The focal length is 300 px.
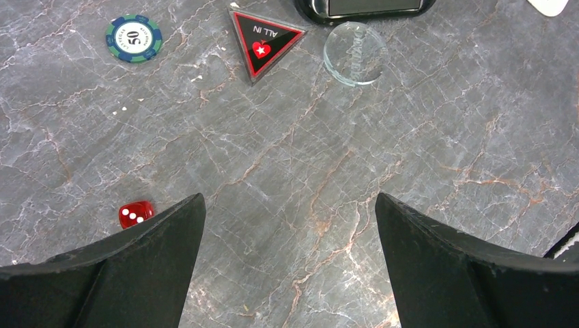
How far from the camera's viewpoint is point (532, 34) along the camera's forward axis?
307mm

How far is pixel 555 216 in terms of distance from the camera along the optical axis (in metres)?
0.272

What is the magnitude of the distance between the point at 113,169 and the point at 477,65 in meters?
0.334

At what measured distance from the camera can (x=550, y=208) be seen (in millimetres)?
273

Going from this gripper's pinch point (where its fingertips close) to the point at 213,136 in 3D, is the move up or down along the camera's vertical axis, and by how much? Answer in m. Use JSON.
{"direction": "up", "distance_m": 0.041}

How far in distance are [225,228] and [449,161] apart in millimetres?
200

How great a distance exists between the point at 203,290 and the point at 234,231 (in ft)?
0.148

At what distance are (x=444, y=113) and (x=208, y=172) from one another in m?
0.215

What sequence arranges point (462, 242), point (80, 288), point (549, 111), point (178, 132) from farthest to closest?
point (549, 111) > point (178, 132) > point (462, 242) > point (80, 288)

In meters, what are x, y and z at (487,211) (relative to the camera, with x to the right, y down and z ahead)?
(0.171, 0.041, 0.260)

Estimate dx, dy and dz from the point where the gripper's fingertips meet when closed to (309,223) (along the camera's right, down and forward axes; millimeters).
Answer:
(14, 27, 80)

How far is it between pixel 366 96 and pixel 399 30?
0.256 feet

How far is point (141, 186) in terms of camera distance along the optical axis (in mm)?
212

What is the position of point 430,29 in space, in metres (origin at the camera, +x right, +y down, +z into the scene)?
(0.132, -0.131, 0.284)

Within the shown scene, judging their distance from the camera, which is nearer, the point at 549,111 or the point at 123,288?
the point at 123,288

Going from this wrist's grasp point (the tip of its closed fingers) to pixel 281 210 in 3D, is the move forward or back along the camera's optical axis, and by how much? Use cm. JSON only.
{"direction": "forward", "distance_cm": 7.8}

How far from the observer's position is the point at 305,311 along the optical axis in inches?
8.56

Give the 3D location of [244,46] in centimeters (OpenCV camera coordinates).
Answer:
(-4.0, -9.5, 23.8)

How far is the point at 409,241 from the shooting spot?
107 mm

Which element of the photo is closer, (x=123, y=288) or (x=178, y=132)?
(x=123, y=288)

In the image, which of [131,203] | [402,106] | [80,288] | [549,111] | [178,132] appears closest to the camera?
[80,288]

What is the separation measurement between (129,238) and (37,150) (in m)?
0.175

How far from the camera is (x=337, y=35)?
0.840ft

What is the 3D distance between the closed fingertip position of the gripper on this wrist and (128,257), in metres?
0.082

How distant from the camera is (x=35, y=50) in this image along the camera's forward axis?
215mm

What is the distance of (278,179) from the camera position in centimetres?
23.1

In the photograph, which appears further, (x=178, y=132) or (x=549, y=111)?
(x=549, y=111)
